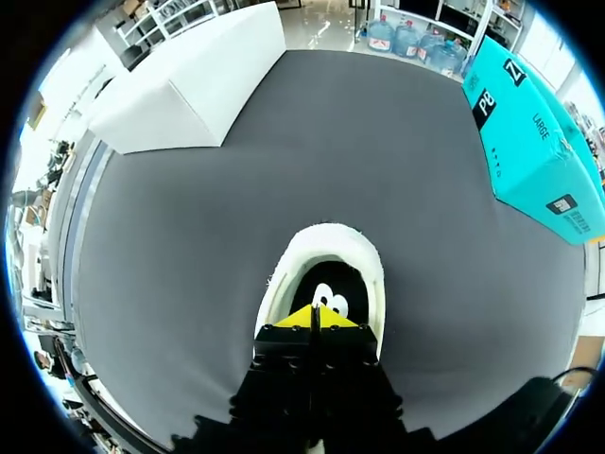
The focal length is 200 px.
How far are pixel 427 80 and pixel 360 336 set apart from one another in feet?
1.409

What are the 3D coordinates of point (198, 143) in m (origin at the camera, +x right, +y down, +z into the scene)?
(-0.175, -0.133, 0.235)

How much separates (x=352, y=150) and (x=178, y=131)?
0.245 meters

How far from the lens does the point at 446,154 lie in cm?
21.4

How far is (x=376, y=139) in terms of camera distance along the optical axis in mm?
225

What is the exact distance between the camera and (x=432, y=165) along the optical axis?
0.694 ft

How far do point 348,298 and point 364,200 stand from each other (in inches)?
4.70

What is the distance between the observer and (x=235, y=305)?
192 millimetres

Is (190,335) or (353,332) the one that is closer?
(353,332)

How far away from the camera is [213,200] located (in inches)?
8.76

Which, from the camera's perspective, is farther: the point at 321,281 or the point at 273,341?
the point at 321,281

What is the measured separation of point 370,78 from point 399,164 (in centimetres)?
19.0

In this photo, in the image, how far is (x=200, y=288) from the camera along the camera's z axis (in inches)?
7.83

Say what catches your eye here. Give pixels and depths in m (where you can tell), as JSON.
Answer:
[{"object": "teal box", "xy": [529, 142]}, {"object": "shoe", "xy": [326, 241]}, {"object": "white box", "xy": [190, 85], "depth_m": 0.137}]

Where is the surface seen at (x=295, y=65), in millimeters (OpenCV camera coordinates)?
(-41, -320, 280)

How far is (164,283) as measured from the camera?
20.4cm

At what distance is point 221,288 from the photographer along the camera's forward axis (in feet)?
0.646
